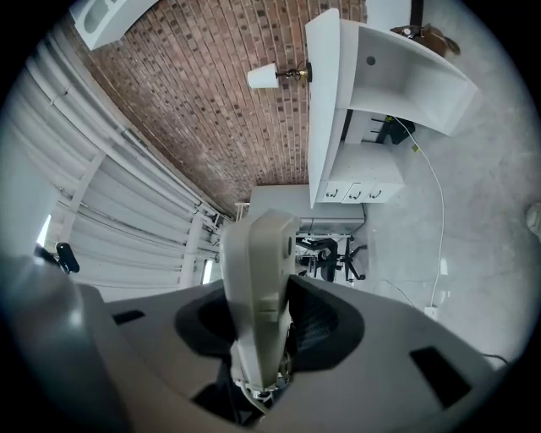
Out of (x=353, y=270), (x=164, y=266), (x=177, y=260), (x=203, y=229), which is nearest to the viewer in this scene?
(x=353, y=270)

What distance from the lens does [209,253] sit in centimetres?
281.4

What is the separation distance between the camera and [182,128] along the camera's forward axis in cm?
96.8

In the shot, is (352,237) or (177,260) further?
(177,260)

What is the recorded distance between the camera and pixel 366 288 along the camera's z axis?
3.793 feet

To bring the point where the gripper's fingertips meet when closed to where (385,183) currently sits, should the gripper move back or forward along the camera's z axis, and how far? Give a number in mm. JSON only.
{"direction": "forward", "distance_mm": 615}

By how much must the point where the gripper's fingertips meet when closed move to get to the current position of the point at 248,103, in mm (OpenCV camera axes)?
(-162, -926, 690)

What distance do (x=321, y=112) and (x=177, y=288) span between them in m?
2.99

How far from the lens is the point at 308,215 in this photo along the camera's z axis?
145.6cm

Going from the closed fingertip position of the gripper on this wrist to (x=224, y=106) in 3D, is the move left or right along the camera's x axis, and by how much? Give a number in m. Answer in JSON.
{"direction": "left", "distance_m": 0.365}

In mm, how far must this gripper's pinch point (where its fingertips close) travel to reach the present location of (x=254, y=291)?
38

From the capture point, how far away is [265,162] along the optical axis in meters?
1.42

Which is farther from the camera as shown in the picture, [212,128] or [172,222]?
[172,222]

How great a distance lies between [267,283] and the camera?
0.07 meters

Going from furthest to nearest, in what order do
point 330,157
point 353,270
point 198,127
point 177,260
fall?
point 177,260 → point 353,270 → point 198,127 → point 330,157

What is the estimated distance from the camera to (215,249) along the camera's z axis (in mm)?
3001

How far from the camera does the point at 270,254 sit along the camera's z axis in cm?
6.9

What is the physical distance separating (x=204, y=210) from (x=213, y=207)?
0.46 meters

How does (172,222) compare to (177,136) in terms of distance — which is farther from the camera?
(172,222)

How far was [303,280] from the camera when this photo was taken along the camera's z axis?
0.308 feet

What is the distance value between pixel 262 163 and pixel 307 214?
2.606 ft

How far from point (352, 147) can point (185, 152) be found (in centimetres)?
174.4

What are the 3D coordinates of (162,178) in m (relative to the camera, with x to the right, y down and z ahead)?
(-1.349, -0.476, 1.283)

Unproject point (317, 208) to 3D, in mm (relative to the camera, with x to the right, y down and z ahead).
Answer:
(555, -90, 1469)

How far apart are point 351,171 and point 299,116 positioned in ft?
1.97

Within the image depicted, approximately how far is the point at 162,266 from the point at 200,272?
0.97 metres

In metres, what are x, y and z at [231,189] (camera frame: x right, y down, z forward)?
(-0.639, -0.437, 1.993)
